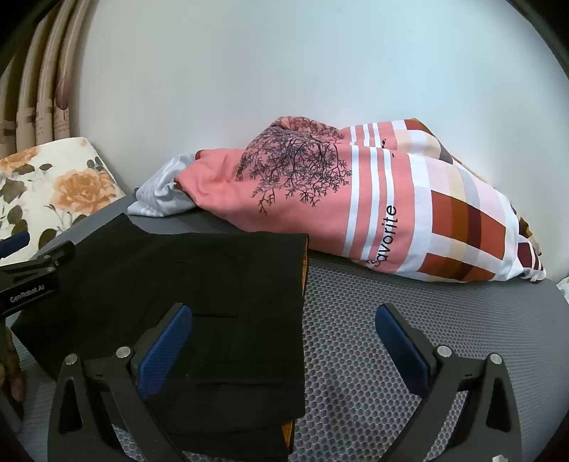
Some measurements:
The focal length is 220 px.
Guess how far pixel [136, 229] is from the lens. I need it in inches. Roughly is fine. That's 10 in.
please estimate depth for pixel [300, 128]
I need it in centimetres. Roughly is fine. I'd estimate 34 cm.
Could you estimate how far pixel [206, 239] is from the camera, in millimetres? About 210 mm from the camera.
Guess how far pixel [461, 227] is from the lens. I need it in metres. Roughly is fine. That's 0.20 m.
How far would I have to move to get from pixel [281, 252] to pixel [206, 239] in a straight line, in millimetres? Straight line: 83 mm.
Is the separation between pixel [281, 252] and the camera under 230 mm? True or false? True
